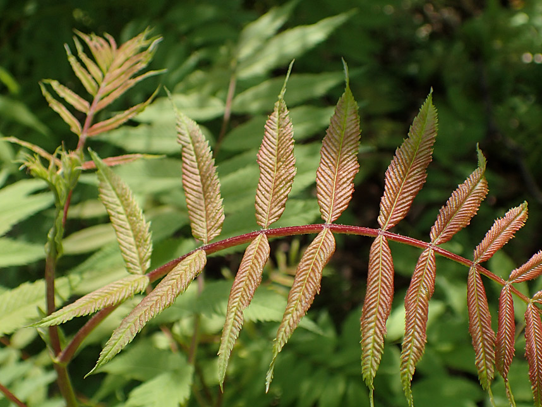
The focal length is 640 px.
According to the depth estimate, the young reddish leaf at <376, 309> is 191 mm from the camera.
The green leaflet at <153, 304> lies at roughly 186 mm from the camera.
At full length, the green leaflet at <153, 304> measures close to 49 mm.
